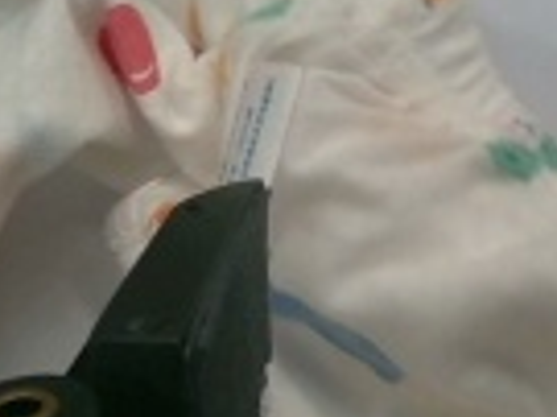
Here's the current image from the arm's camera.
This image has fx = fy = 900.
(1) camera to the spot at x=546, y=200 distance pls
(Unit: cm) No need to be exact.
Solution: 12 cm.
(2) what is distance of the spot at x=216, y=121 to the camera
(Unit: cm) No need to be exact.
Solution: 16 cm.
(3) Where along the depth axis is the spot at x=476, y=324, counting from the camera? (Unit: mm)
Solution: 117 mm.
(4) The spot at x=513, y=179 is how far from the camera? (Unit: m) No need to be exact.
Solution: 0.13 m.
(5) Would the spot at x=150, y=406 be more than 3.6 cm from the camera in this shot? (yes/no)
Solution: Yes.
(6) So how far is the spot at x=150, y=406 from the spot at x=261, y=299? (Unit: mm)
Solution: 27 mm.
